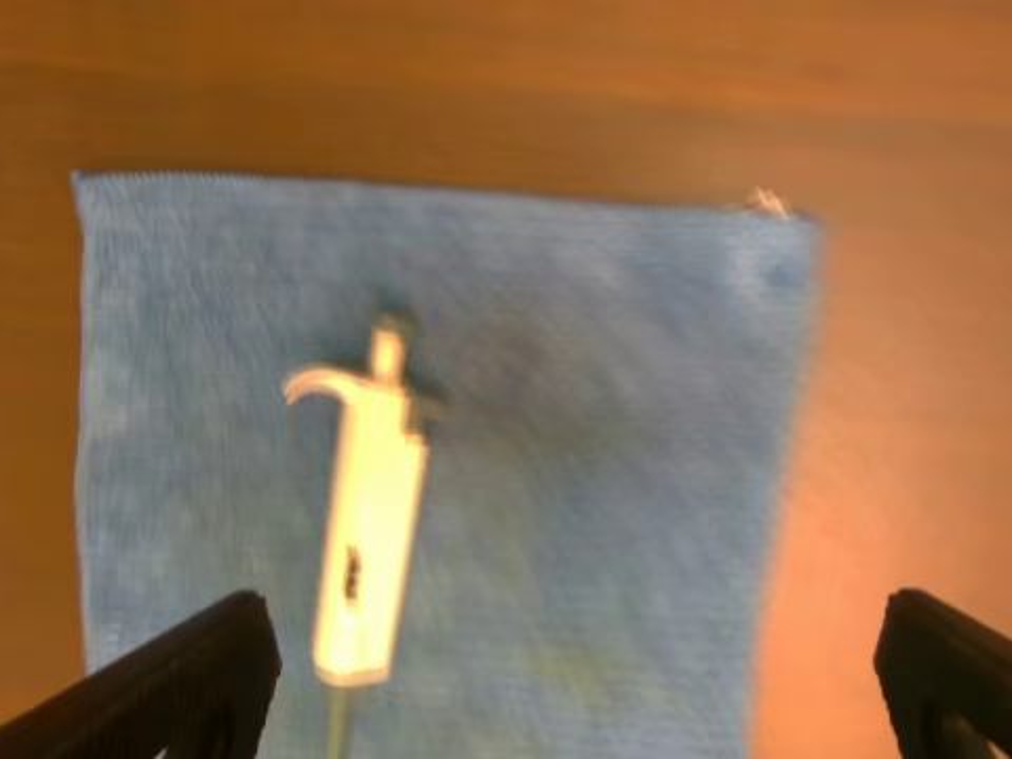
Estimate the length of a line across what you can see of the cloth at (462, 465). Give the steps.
True span: about 29.5 cm
Opposite edges: (76, 465), (781, 465)
Apparent span = 781 - 76 = 705 px
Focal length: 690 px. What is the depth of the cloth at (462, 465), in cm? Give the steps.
Depth = focal length * true span / apparent span = 690 * 29.5 / 705 = 28.9 cm
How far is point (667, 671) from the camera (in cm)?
29.3
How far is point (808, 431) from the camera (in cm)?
28.2
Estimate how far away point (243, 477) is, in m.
0.286
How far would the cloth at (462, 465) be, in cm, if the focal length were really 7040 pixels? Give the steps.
Depth = focal length * true span / apparent span = 7040 * 29.5 / 705 = 294.6 cm
